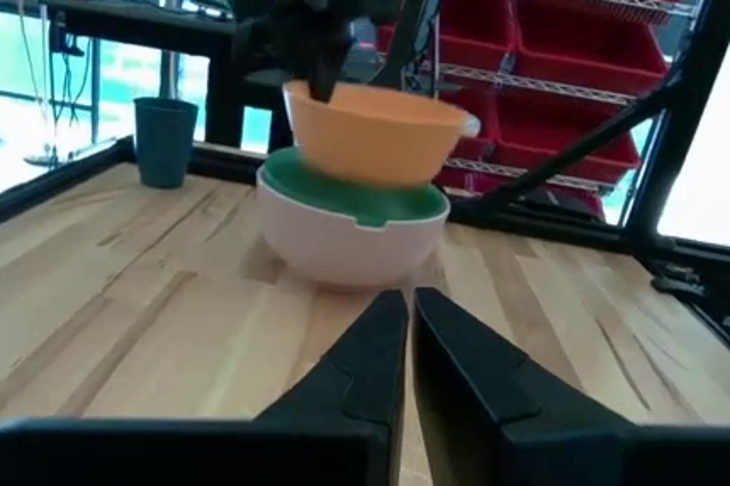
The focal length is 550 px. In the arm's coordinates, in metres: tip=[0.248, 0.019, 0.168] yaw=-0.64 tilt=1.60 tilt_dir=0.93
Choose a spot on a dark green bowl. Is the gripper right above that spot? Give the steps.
Dark green bowl: pixel (355, 194)
Going straight down, the gripper lands: below the picture
Offset right in the picture ≈ 0.005 m
Offset up in the picture ≈ 0.365 m
Picture right, in the arm's axes = (cos(yaw), sin(yaw)) = (cos(-0.64), sin(-0.64)) = (0.802, -0.597)
Picture up, in the arm's axes = (-sin(yaw), cos(yaw)) = (0.597, 0.802)
Move = offset right · picture right + offset up · picture up = 0.005 · (0.802, -0.597) + 0.365 · (0.597, 0.802) = (0.222, 0.290) m
New position = tip + move = (0.248, 0.019) + (0.222, 0.290) = (0.470, 0.309) m
Distance to move = √(0.222² + 0.290²) = 0.365 m
Lined up (within 0.02 m)? 0.365 ≥ 0.02, so no
